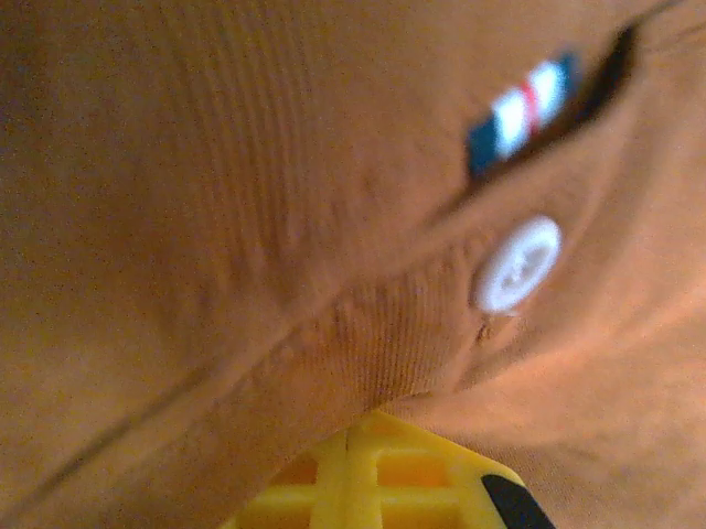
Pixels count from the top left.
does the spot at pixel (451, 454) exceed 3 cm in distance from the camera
Yes.
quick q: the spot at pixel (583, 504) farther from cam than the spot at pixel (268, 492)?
Yes.
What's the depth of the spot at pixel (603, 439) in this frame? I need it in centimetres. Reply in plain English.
The z-distance from the camera to the spot at pixel (603, 439) is 14 cm.
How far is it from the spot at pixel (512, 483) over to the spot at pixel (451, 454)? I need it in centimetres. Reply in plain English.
The estimated distance from the spot at pixel (451, 454) to the spot at pixel (512, 483) is 1 cm.
